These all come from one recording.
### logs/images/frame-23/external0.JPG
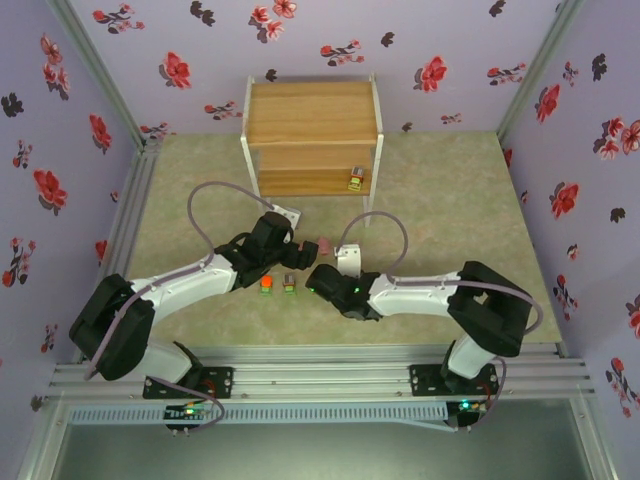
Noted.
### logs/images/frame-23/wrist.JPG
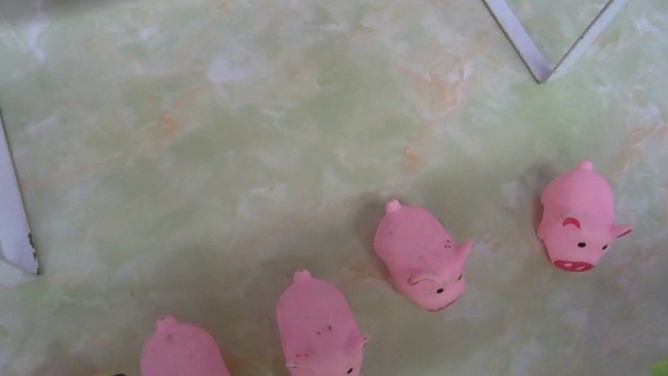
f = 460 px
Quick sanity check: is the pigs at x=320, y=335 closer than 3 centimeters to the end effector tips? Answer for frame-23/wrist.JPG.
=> No.
